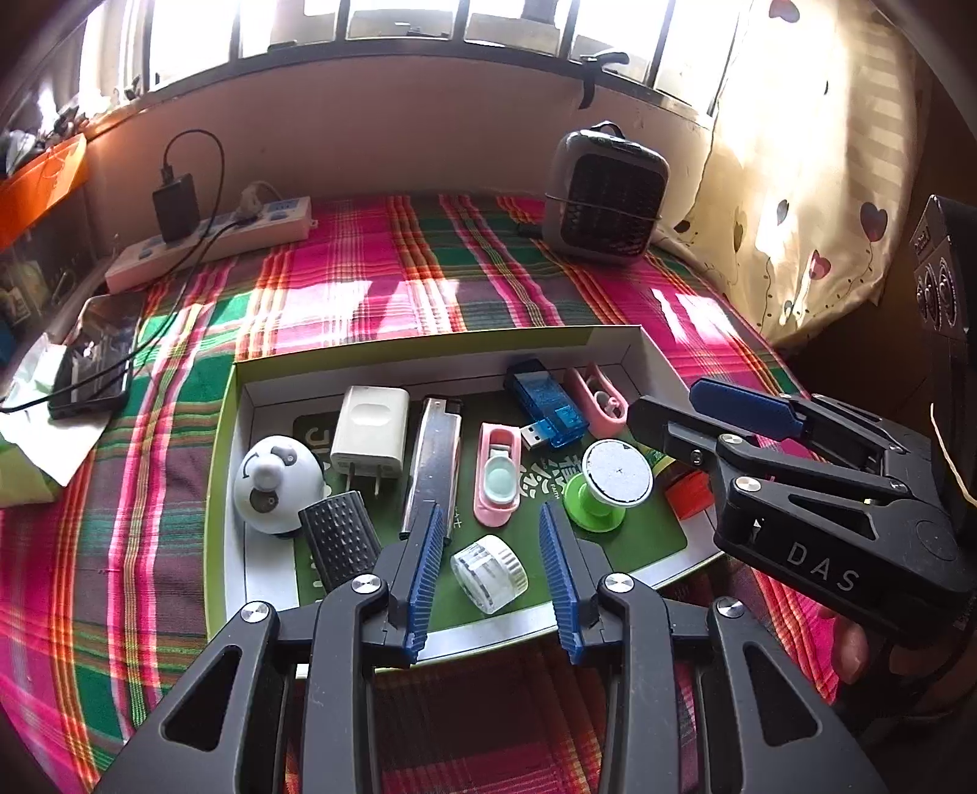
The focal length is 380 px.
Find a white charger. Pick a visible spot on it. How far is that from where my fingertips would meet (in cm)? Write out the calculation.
Where the fingertips would meet: at (486, 513), depth ≈ 13.1 cm
White charger: at (371, 428), depth ≈ 16.6 cm
Ahead = object depth - fingertip depth = 16.6 - 13.1 = 3.5 cm
Right of the fingertips ≈ -5.3 cm
Down from the fingertips ≈ -2.9 cm
Total distance = √(ahead² + right² + down²) = √(3.5² + (-5.3)² + (-2.9)²) = 7.0 cm
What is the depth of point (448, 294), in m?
0.278
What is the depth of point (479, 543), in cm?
13.6
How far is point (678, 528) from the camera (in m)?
0.177
